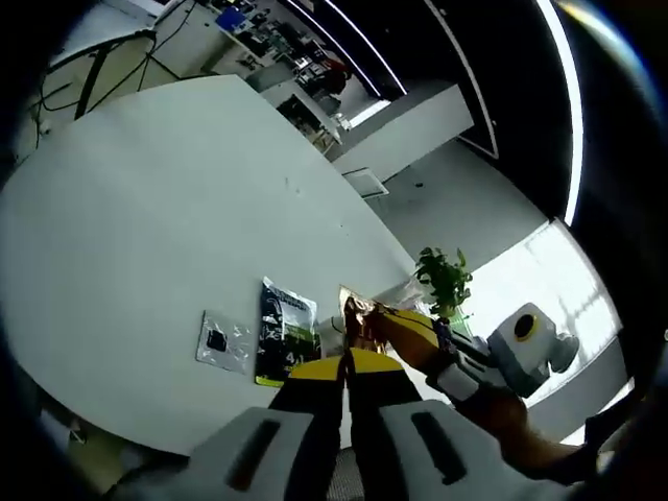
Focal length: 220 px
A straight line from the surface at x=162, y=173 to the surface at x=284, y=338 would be 30.5 cm long.
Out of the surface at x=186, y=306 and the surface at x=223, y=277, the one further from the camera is the surface at x=223, y=277.
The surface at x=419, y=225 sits 308.6 cm from the camera.
